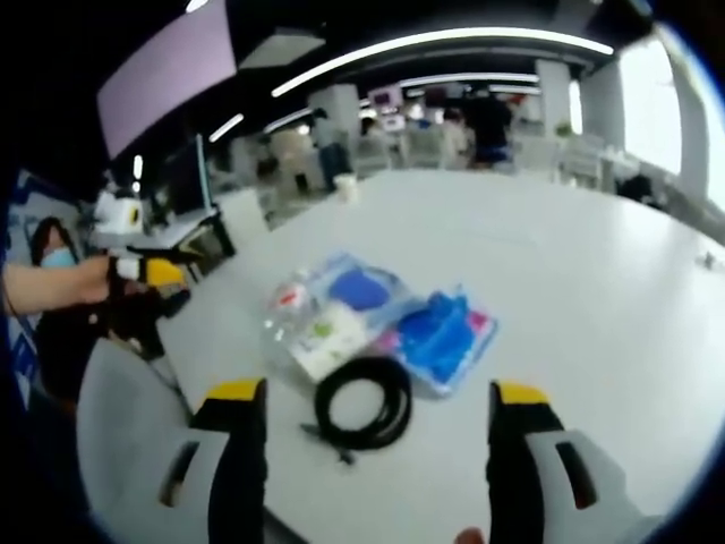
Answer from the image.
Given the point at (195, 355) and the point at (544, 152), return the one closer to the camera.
The point at (195, 355).
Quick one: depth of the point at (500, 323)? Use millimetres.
282 millimetres.
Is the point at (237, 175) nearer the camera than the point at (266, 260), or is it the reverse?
The point at (266, 260).
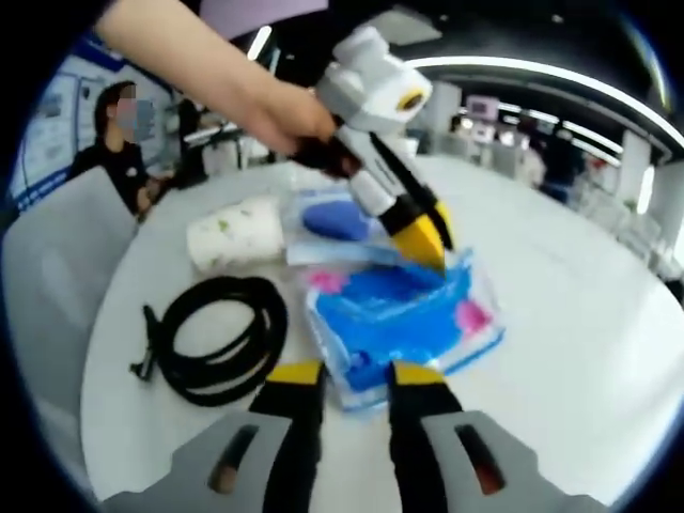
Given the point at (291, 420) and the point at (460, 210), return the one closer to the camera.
The point at (291, 420).
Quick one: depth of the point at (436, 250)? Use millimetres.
167 millimetres.
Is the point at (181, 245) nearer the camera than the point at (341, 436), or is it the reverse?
The point at (341, 436).
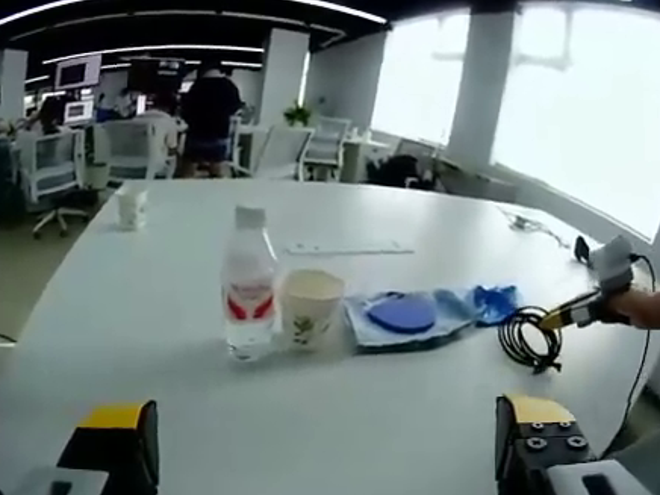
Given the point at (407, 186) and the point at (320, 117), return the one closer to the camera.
The point at (407, 186).
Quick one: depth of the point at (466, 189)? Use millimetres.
2579 millimetres.
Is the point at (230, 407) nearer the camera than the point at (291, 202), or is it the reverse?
The point at (230, 407).
